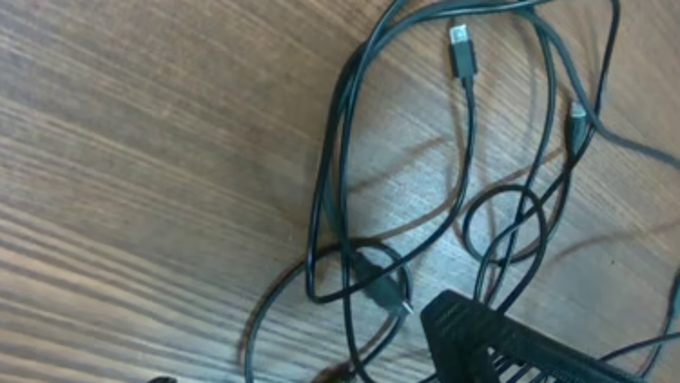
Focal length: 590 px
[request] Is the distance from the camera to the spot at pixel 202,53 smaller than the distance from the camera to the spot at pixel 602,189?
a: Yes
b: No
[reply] a
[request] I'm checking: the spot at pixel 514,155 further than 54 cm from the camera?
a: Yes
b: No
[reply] b
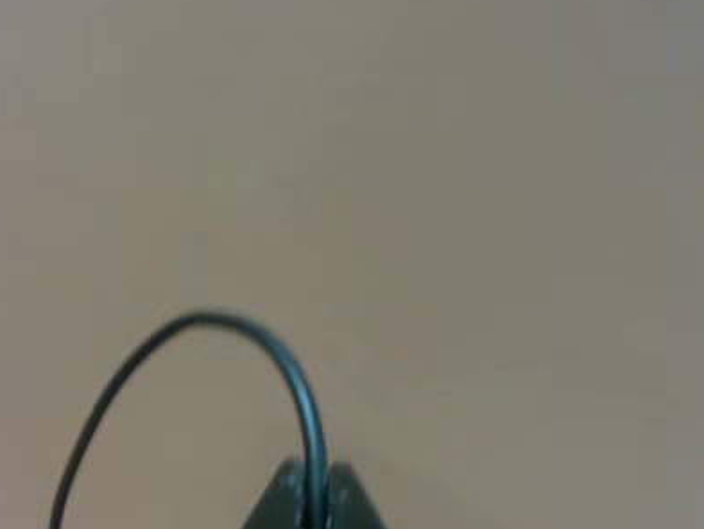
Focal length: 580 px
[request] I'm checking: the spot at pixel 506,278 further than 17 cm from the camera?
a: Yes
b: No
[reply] a
